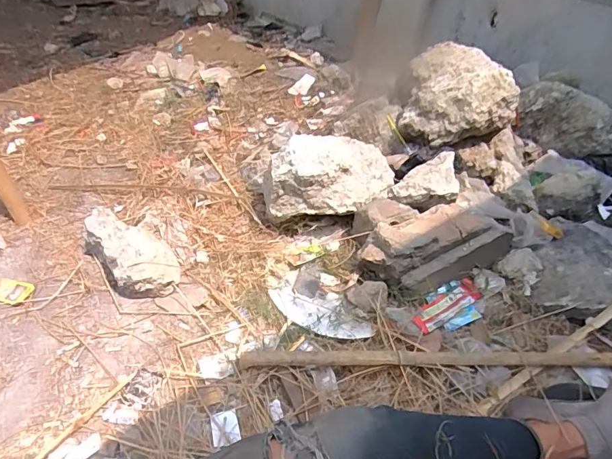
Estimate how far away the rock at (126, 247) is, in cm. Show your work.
Endpoints: (88, 214), (166, 293)
Actual span ≈ 29.8 cm
Apparent span = √((166 - 88)² + (293 - 214)²) = 111 px
Focal length ≈ 420 px
Depth = focal length × actual span / apparent span = 420 × 29.8 / 111 = 112.8 cm
